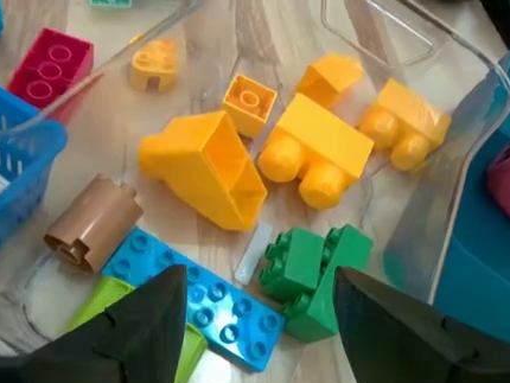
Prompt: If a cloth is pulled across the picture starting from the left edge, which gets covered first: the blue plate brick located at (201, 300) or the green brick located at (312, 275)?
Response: The blue plate brick.

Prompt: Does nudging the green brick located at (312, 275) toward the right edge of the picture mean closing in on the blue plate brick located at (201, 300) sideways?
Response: No.

